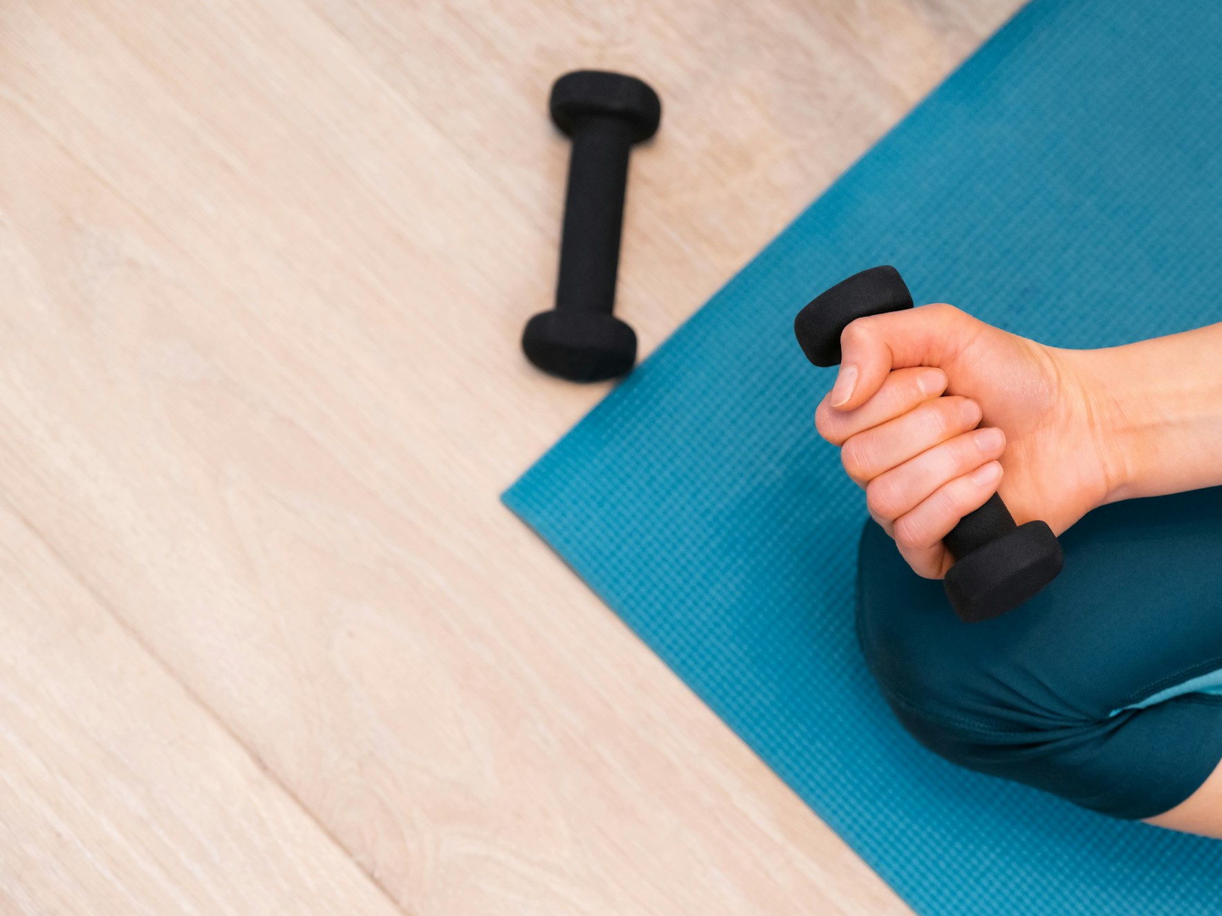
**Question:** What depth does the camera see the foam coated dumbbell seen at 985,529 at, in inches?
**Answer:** about 21.8 in

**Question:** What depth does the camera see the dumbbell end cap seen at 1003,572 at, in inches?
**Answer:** about 21.0 in

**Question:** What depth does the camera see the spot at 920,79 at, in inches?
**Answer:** about 31.2 in

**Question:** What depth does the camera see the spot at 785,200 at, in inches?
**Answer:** about 30.7 in

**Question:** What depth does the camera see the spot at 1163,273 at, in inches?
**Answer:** about 30.0 in

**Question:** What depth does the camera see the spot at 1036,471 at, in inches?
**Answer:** about 23.8 in

